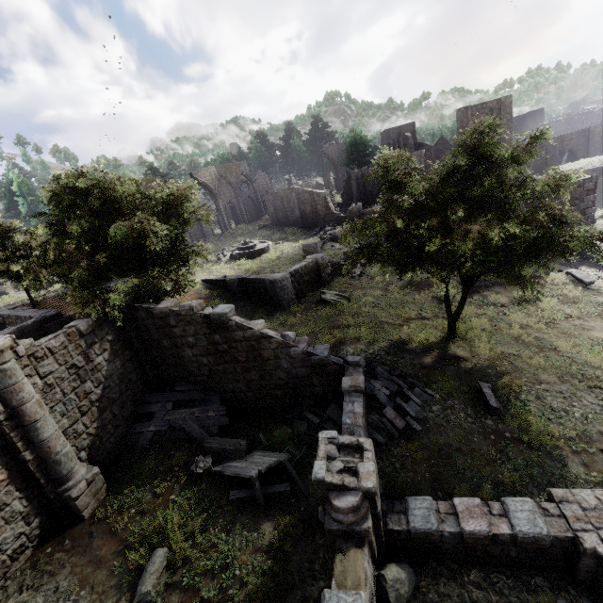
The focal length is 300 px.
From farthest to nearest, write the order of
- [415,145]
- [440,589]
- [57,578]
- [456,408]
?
[415,145]
[456,408]
[57,578]
[440,589]

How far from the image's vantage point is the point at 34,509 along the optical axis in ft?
28.6

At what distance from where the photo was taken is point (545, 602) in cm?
640

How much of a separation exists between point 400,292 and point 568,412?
40.2ft

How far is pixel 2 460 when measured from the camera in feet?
26.8

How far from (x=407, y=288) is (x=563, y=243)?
35.2ft

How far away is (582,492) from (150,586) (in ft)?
34.6

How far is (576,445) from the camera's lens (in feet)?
31.7

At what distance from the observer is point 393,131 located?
196ft

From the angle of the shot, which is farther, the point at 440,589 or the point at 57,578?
the point at 57,578

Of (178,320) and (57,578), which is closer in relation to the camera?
(57,578)

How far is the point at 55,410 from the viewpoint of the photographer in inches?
368

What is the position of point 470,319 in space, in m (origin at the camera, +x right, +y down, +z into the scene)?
(9.63, 1.05, 17.17)

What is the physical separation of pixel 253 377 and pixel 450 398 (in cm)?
808

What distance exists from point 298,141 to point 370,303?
71.9 meters

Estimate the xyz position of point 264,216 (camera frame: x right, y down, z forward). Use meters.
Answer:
(-6.57, -15.05, 53.22)

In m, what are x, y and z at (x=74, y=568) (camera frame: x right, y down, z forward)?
(-6.05, 7.13, 8.05)

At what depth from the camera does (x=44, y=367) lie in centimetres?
950

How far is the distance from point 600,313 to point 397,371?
11.6 meters

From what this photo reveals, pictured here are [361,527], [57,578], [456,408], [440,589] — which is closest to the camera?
[361,527]

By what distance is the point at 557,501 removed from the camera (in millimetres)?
7090

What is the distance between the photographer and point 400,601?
21.7ft

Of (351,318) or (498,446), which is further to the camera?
(351,318)
